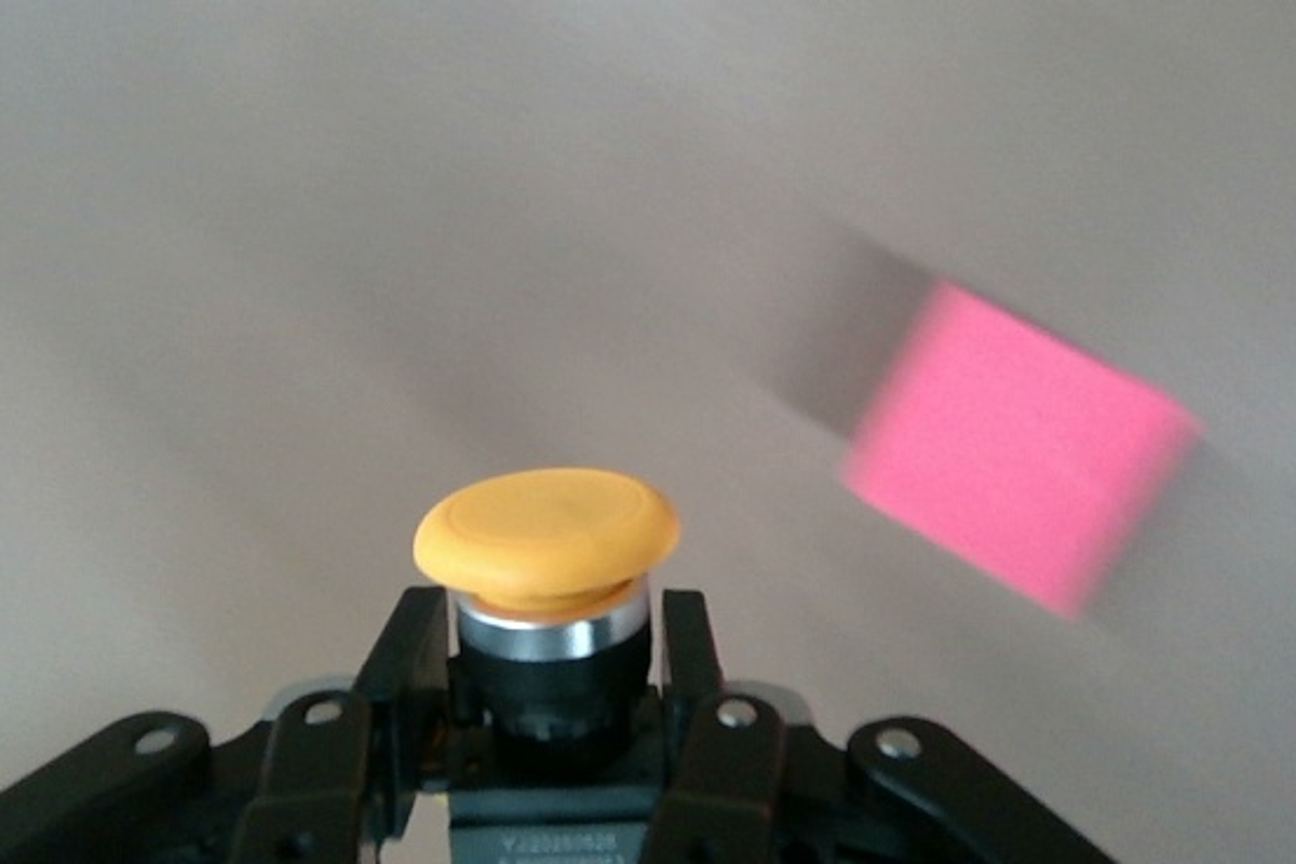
What's the small orange-capped push-button's width in m?
Answer:
0.036
Give me the depth of the small orange-capped push-button. [m]
Answer:
0.123
